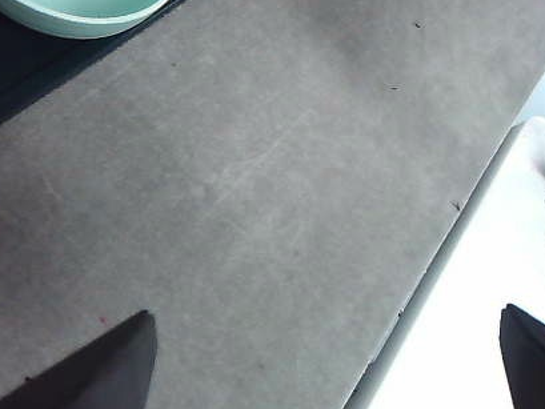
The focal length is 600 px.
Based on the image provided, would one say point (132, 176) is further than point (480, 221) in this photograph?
No

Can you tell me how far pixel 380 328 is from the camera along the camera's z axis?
1.337 feet

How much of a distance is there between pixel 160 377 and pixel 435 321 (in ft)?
0.644

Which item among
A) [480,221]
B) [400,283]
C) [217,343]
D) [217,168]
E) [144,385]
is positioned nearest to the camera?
[144,385]

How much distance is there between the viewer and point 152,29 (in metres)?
0.390

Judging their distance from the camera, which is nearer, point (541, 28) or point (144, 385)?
point (144, 385)

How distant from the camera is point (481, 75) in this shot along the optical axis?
0.524 metres

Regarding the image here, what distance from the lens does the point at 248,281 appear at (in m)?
0.374

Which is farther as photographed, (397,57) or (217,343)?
(397,57)

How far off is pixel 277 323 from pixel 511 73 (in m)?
0.338

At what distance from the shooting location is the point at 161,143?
37.2 cm

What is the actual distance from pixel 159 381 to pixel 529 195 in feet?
1.131

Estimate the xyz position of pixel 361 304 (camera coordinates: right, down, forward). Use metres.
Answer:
(0.060, 0.067, 0.406)

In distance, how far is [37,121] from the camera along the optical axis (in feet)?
1.126

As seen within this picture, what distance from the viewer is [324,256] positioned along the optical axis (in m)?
0.402

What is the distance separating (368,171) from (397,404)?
16.1 cm

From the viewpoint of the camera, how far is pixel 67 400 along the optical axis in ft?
0.303

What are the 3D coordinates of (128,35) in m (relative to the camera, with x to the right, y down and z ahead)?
(-0.087, -0.104, 0.377)

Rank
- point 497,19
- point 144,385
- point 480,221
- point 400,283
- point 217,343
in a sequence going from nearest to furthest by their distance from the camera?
point 144,385 < point 217,343 < point 400,283 < point 480,221 < point 497,19

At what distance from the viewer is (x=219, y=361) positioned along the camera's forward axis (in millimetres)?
354

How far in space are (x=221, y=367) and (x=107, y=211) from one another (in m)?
0.109

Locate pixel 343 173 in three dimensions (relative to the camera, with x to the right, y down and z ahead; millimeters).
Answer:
(50, -22, 427)

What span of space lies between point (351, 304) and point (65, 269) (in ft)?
0.583
